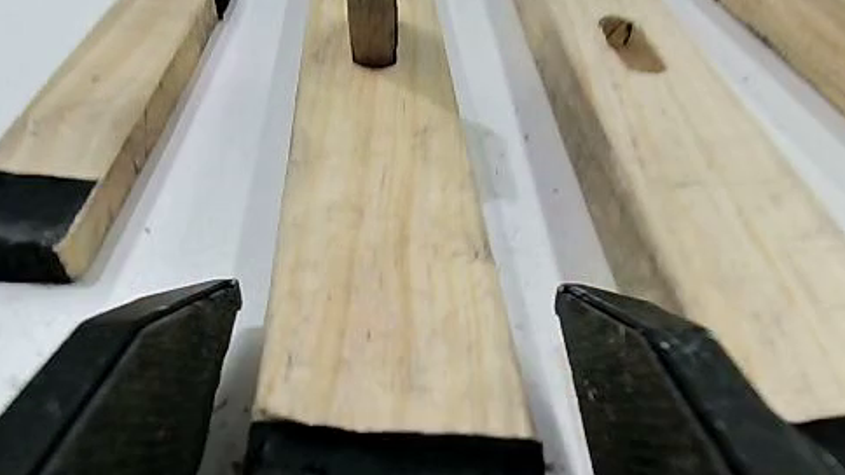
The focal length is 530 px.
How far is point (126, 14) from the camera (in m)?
0.152
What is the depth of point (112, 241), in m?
0.116
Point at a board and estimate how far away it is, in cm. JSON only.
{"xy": [714, 234], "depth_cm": 10.1}
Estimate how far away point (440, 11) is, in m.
0.197
